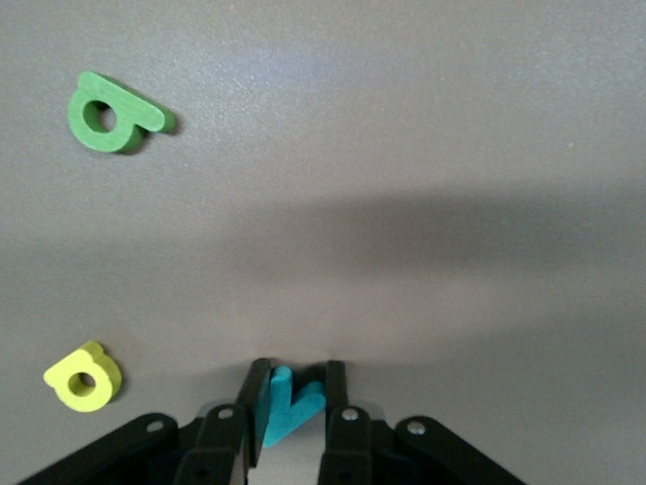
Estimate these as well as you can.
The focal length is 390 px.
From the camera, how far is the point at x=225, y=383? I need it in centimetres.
16.0 centimetres

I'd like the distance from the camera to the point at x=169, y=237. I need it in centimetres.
14.9 centimetres

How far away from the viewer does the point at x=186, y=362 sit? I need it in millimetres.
159 millimetres

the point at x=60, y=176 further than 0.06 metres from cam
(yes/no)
yes

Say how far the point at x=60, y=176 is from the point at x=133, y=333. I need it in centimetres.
6.7 centimetres

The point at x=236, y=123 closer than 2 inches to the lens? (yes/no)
no

